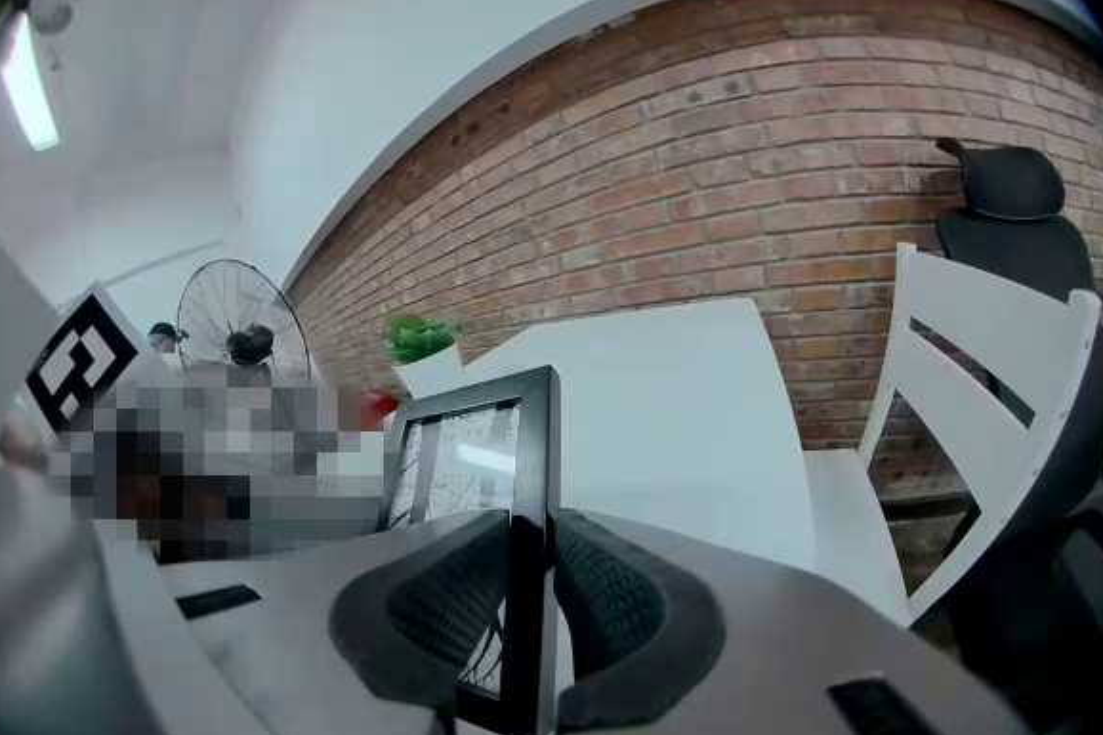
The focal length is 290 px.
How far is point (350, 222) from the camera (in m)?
1.16
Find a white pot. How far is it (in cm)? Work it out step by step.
Position in the image: (437, 375)
Edges: (405, 384), (461, 364)
Size in the image = sqrt((461 - 405)^2 + (384 - 364)^2) = 59 px
Real size ≈ 9.2 cm
Distance = focal length * real size / size in the image = 290 * 9.2 / 59 = 45.2 cm
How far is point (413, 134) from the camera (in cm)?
69.1
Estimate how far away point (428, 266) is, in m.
1.03
